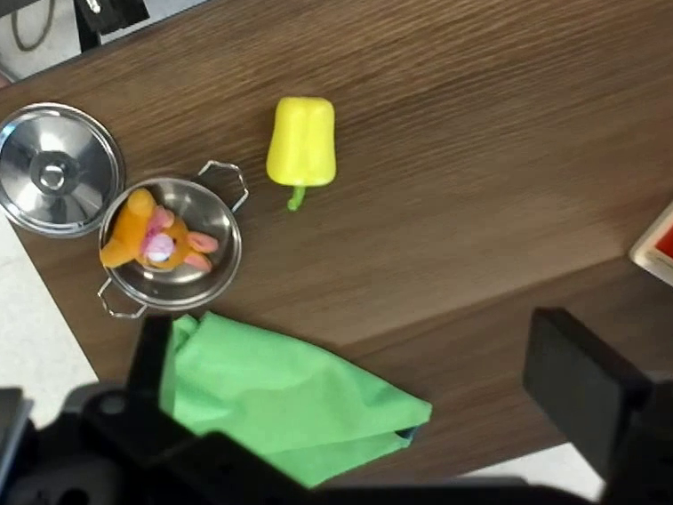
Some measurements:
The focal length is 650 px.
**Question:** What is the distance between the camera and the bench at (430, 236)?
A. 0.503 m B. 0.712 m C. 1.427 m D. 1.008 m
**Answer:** A

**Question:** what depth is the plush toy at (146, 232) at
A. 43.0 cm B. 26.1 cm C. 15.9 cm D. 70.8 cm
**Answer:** A

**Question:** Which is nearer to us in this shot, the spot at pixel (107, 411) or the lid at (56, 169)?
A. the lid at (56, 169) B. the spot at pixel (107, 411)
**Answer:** B

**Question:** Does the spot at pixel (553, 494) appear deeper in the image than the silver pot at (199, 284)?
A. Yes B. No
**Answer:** B

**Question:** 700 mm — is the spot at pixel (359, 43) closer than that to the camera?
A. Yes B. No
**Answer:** A

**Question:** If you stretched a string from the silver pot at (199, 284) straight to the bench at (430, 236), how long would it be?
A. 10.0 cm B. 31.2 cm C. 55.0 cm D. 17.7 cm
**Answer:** D

